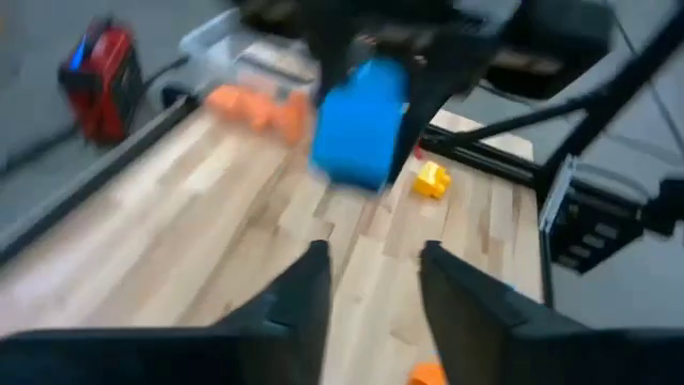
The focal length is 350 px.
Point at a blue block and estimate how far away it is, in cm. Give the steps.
Position in the image: (359, 111)
Edges: (319, 113), (399, 128)
Size in the image = sqrt((399 - 319)**2 + (128 - 113)**2) = 81 px
Physical size ~ 3.5 cm
Distance from the camera = focal length * physical size / size in the image = 350 * 3.5 / 81 = 15.1 cm
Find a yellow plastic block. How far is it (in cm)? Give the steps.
Position in the image: (433, 181)
Edges: (419, 174), (446, 187)
Size in the image = sqrt((446 - 419)**2 + (187 - 174)**2) = 30 px
Physical size ~ 5.8 cm
Distance from the camera = focal length * physical size / size in the image = 350 * 5.8 / 30 = 67.7 cm
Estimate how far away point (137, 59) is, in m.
1.81
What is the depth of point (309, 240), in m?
0.56
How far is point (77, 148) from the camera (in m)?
1.63
